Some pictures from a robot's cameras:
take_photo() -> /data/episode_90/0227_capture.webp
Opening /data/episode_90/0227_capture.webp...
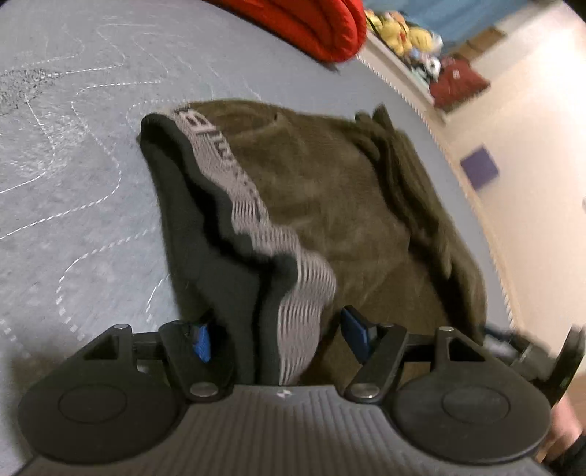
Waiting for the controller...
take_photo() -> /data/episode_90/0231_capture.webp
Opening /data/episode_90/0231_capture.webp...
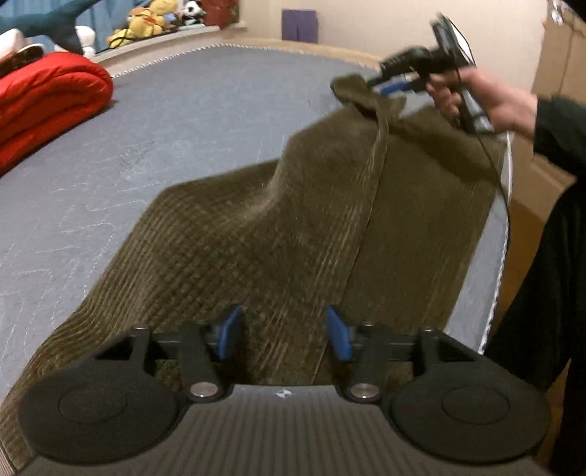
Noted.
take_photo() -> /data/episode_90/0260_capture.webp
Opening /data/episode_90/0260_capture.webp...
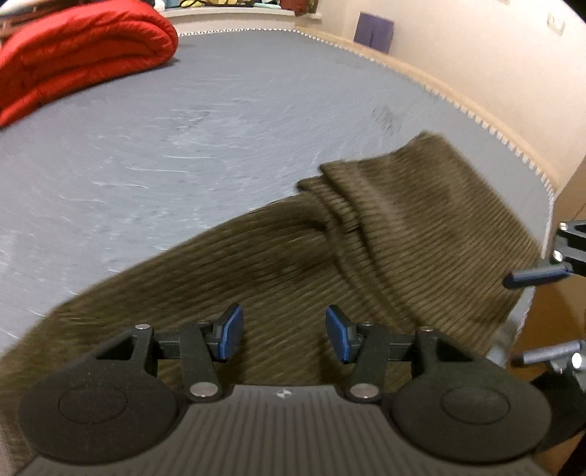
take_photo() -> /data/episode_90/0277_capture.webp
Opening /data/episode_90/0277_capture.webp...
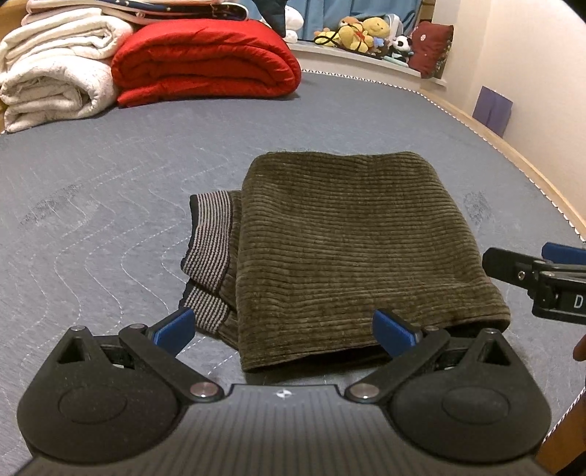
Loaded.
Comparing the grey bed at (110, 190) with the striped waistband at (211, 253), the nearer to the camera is the striped waistband.
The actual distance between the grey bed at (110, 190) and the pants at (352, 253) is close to 37.5 cm.
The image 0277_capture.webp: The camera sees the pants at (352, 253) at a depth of 26.3 cm.
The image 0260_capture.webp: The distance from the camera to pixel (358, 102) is 54.3 cm.
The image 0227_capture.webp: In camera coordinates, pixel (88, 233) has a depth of 13.2 cm.
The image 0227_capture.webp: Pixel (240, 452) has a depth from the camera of 4.2 cm.
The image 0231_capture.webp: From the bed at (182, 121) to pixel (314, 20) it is 124.6 cm.
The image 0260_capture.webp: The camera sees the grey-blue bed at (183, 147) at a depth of 34.7 cm.
